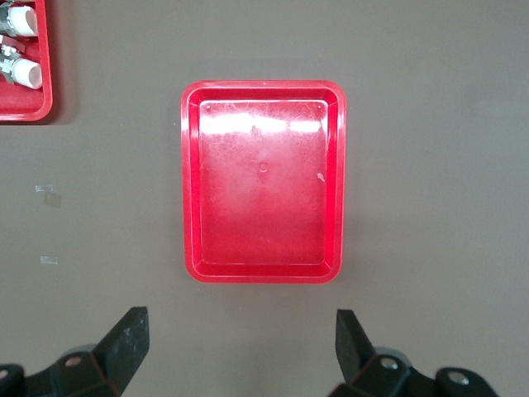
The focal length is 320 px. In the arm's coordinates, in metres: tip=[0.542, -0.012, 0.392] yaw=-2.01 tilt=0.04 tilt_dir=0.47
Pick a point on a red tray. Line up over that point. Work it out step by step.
Red tray: pixel (264, 208)
Where the gripper would land: (265, 213)
Gap right in the image ≈ -0.001 m
Gap up in the image ≈ 0.009 m
Image right, in the arm's axes = (cos(yaw), sin(yaw)) = (cos(-2.01), sin(-2.01)) = (-0.425, -0.905)
Image up, in the arm's axes = (-sin(yaw), cos(yaw)) = (0.905, -0.425)
Move = gap right × image right + gap up × image up = -0.001 × (-0.425, -0.905) + 0.009 × (0.905, -0.425) = (0.009, -0.003) m
Target = tip + move = (0.542, -0.012) + (0.009, -0.003) = (0.551, -0.015) m
Distance to move = √(0.009² + (-0.003)²) = 0.009 m
Lined up before the move (within 0.02 m)? 0.009 < 0.02, so yes
